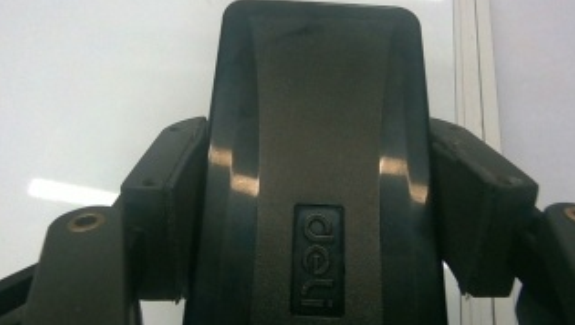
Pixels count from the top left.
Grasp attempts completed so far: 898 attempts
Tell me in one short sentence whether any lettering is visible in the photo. Yes, the word "deli" is visible.
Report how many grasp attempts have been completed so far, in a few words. 898 attempts
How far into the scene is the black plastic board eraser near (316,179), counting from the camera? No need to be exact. I'd say 8 cm.
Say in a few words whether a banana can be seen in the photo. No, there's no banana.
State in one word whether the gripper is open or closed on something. Closed
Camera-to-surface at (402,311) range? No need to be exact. I'd estimate 7 cm.
